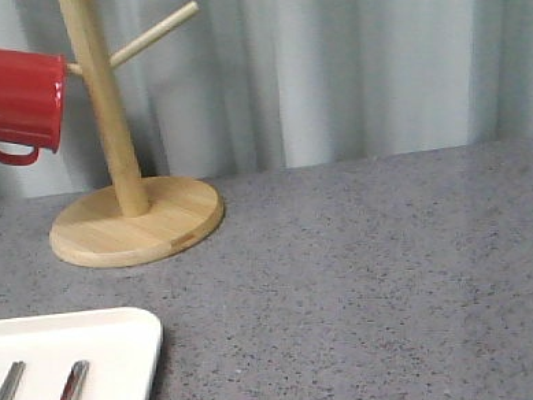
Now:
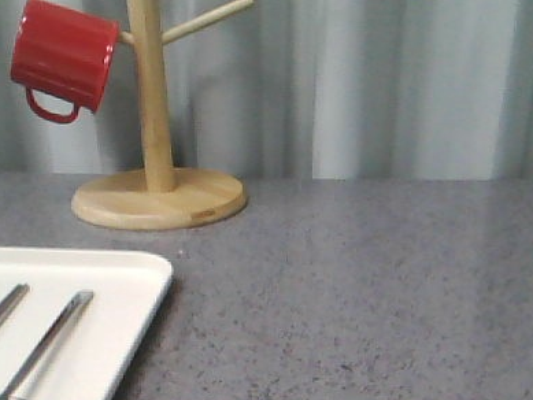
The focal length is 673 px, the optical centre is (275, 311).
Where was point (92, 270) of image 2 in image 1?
[83, 333]
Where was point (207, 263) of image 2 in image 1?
[194, 304]
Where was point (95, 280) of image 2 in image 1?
[87, 345]
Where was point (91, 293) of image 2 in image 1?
[86, 366]
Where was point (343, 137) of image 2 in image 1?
[312, 123]
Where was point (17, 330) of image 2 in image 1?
out of view
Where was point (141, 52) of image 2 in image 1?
[92, 82]
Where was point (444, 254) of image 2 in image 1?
[427, 258]
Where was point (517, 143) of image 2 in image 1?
[490, 103]
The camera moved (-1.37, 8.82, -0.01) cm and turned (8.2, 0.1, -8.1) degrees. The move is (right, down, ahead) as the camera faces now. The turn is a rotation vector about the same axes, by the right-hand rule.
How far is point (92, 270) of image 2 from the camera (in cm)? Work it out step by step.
In image 1: (83, 333)
Lens distortion: small
Corrected for the turn = (83, 333) rotated by (-8.2, -0.1, 8.1) degrees = (71, 402)
Parallax in y = 402 − 270 = 132 px
Pixels from centre = 402 − 311 = 91 px
Depth = (focal length × move down − pixels from centre × move ahead) ÷ parallax = (673 × 8.82 − 91 × (-0.01)) ÷ 132 = (5935.86 − (-0.91)) ÷ 132 = 5936.77 ÷ 132 = 45.0 cm
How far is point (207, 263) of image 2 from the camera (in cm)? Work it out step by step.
In image 1: (194, 304)
Lens distortion: small
Corrected for the turn = (194, 304) rotated by (-8.2, -0.1, 8.1) degrees = (187, 389)
Parallax in y = 389 − 263 = 126 px
Pixels from centre = 389 − 311 = 78 px
Depth = (focal length × move down − pixels from centre × move ahead) ÷ parallax = (673 × 8.82 − 78 × (-0.01)) ÷ 126 = (5935.86 − (-0.78)) ÷ 126 = 5936.64 ÷ 126 = 47.1 cm
